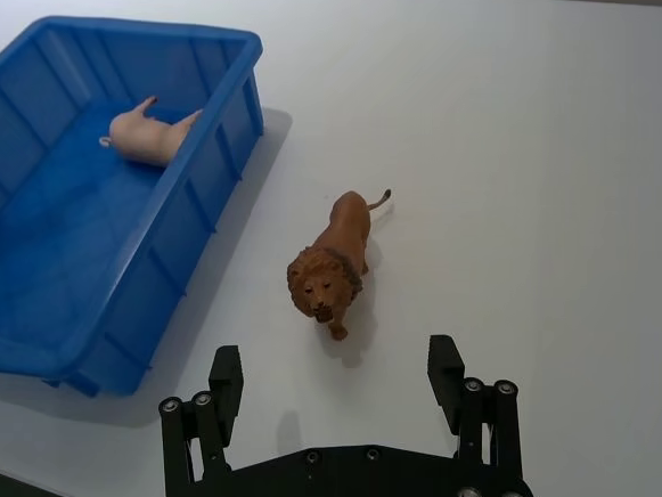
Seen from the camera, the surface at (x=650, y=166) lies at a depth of 30.3 cm.
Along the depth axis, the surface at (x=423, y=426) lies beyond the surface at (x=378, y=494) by 12.0 cm.
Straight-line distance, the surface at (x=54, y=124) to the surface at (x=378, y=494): 36.2 cm.
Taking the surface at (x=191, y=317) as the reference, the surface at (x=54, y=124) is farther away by 8.0 cm.
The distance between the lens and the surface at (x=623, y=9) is 40.7 cm.
